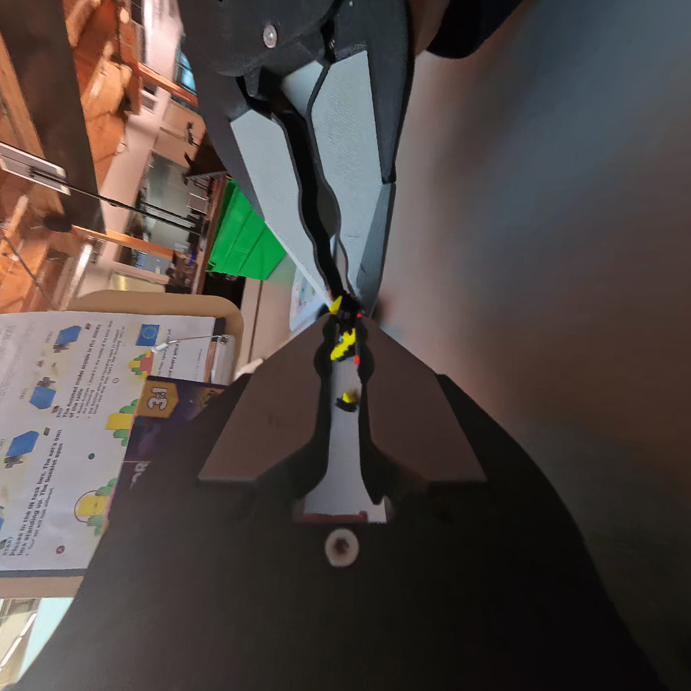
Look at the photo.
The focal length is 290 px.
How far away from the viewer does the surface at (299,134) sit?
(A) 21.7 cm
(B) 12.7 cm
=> B
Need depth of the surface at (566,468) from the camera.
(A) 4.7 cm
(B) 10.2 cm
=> B
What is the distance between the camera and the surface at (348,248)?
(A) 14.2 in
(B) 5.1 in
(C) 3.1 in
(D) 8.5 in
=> B
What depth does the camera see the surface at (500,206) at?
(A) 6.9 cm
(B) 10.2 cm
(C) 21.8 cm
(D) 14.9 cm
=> D
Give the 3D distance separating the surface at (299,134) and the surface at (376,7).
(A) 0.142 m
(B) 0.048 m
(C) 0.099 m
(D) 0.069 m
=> B
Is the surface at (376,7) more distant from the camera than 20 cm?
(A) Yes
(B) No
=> B
